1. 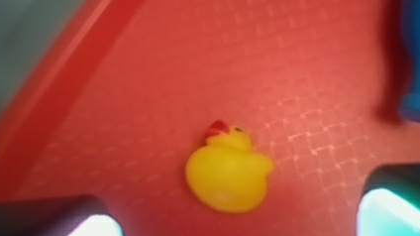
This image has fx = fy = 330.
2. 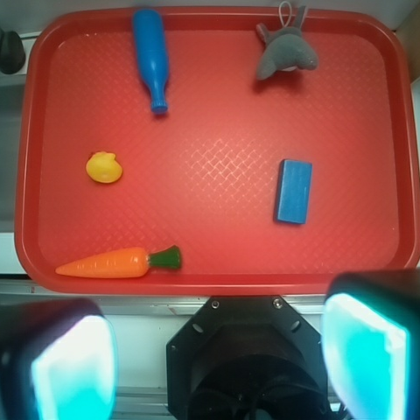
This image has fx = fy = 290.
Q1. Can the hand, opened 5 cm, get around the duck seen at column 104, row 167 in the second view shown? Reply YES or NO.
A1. YES

